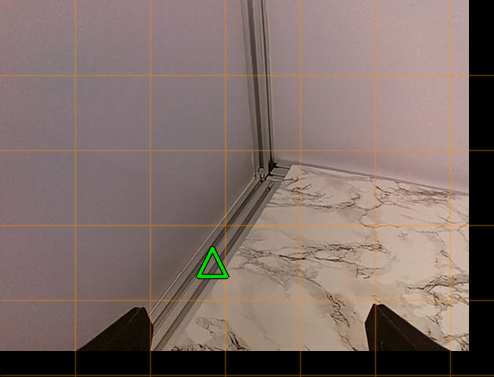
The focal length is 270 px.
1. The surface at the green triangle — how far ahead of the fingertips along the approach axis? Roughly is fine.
0.18 m
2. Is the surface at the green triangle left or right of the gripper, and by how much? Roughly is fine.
left by 0.05 m
